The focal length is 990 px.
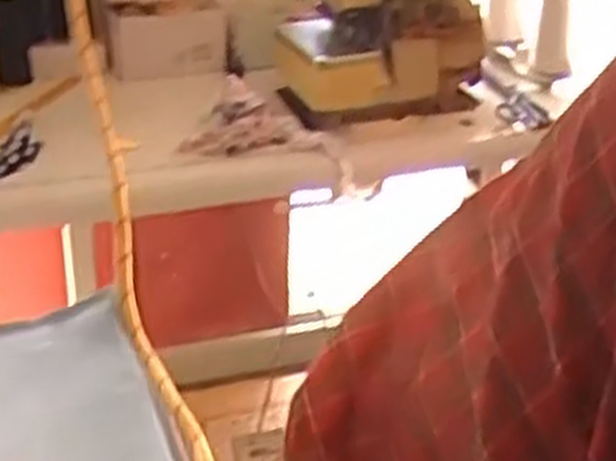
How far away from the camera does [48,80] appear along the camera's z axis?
173.8 centimetres

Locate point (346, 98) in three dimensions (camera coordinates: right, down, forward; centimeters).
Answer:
(6.1, -20.8, 155.1)

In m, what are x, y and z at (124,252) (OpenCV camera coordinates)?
(-0.173, 0.021, 0.951)

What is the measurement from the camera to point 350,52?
1584 mm

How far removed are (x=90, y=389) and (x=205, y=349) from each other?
1143 mm

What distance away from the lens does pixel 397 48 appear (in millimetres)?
1537

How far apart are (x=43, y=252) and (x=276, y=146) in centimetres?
36.3

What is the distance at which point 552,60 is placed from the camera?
5.876ft

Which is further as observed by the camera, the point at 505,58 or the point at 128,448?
the point at 505,58

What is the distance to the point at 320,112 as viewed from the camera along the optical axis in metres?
1.53

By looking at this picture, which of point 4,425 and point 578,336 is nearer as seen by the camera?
point 578,336

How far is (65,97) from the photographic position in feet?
5.67

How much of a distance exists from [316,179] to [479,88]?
356 mm

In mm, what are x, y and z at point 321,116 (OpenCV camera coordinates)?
(21, -176, 1532)

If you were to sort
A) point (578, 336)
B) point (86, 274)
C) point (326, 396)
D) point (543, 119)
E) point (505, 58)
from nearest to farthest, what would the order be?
point (578, 336) → point (326, 396) → point (86, 274) → point (543, 119) → point (505, 58)

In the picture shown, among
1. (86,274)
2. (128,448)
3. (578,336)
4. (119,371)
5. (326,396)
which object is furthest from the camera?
(86,274)

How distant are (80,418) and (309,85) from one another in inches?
33.19

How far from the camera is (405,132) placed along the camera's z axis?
1.57 meters

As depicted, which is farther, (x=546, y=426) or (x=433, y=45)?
(x=433, y=45)

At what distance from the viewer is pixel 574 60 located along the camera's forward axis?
1811 mm

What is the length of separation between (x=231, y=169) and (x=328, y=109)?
218 millimetres

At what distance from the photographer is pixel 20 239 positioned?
1.36 metres

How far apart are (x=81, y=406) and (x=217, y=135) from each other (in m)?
0.69
